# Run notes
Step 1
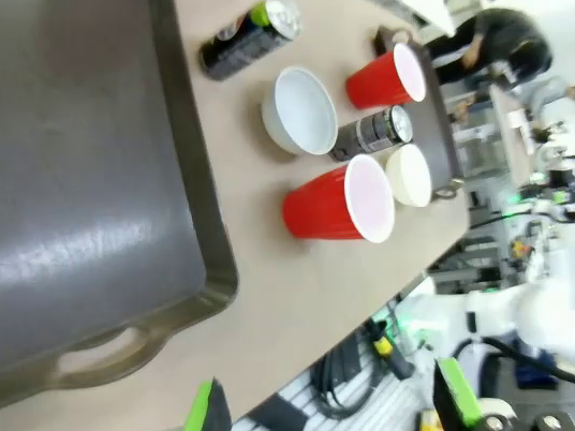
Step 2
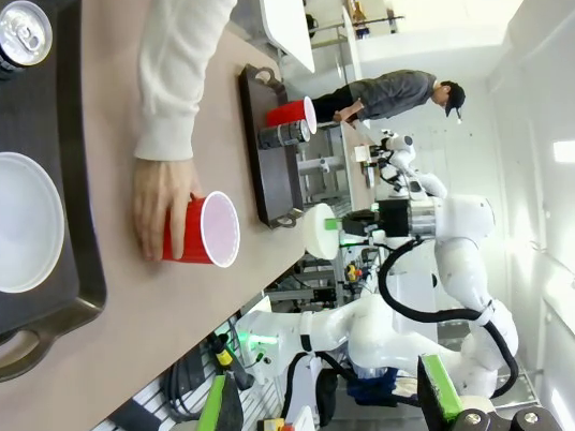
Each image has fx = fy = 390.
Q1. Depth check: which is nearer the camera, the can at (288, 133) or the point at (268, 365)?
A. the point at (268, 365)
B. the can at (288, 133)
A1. B. the can at (288, 133)

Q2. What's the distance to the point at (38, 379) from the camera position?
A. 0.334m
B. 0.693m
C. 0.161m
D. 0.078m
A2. A. 0.334m

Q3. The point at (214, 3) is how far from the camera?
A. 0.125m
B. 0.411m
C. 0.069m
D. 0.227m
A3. B. 0.411m

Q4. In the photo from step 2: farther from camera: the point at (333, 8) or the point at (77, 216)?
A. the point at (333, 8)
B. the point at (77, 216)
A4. A. the point at (333, 8)

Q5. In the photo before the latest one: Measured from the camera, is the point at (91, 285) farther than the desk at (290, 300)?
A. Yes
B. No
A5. B. No

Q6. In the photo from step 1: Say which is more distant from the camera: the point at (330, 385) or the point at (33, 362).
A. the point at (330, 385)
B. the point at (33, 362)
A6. A. the point at (330, 385)

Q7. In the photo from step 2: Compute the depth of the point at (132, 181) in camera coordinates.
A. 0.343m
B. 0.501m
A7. B. 0.501m

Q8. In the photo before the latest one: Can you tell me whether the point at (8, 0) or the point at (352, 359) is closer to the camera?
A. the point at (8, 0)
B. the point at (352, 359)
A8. A. the point at (8, 0)

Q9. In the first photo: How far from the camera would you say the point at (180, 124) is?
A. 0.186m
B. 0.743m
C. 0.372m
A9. C. 0.372m

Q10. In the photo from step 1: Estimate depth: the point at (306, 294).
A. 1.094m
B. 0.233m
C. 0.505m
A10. C. 0.505m

